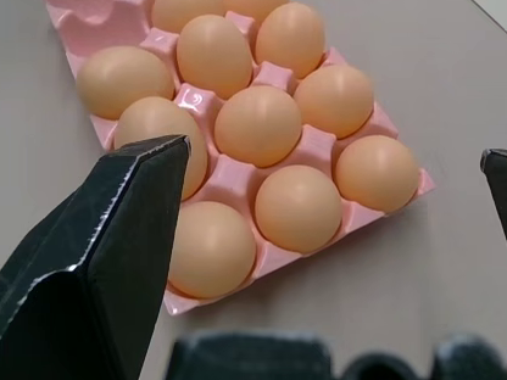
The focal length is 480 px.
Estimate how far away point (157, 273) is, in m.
0.079
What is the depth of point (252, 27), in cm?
28.9
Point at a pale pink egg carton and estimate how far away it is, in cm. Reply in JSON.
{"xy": [87, 24], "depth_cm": 27.6}
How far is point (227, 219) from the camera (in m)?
0.195
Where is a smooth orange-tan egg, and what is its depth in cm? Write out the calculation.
Position in the image: (120, 76)
Edges: (79, 96), (162, 63)
Size in the image = √((162 − 79)² + (96 − 63)²) = 89 px
True size ≈ 4.2 cm
Depth = focal length × true size ÷ size in the image = 480 × 4.2 ÷ 89 = 22.7 cm
